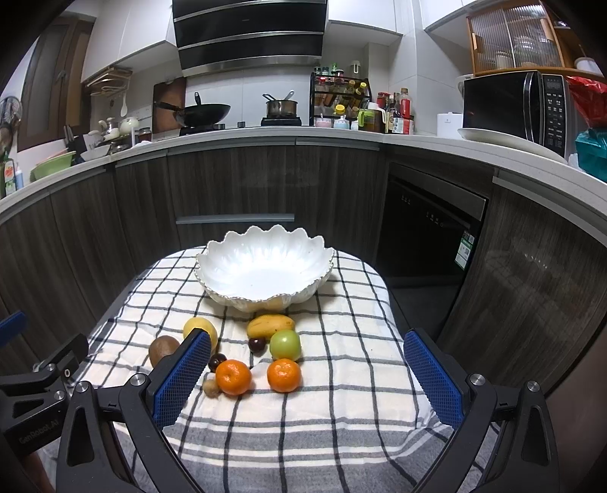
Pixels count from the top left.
Q: As seen in the photo, which lies farther from the camera: the checked cloth at column 342, row 379 or the surface at column 378, row 131?
A: The surface at column 378, row 131
Q: How distant is the surface at column 467, row 170 from the white bowl at column 264, row 271?
A: 53.5 centimeters
Q: Give me the direct distance from the checked cloth at column 342, row 379 to the surface at column 378, row 131.
A: 118.9 centimeters
Q: Now determine: the surface at column 415, row 190 or the surface at column 467, row 170, which is farther from the camera?
A: The surface at column 415, row 190
Q: the depth at the surface at column 307, row 343?
A: 35.7 centimeters
Q: Quick one: depth of the white bowl at column 264, row 271?
A: 52.9 centimeters
Q: Which would the camera see as farther away: the surface at column 205, row 447 or the surface at column 507, row 251?
A: The surface at column 507, row 251
Q: How far off is the surface at column 133, row 351 from whoever took this picture?
A: 29.6 centimeters
